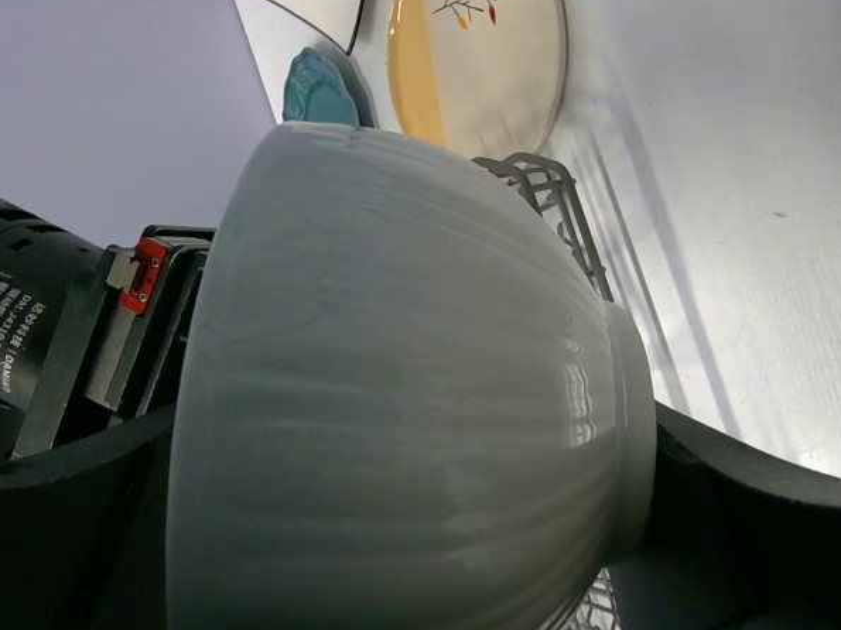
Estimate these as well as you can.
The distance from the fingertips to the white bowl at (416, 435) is three inches.
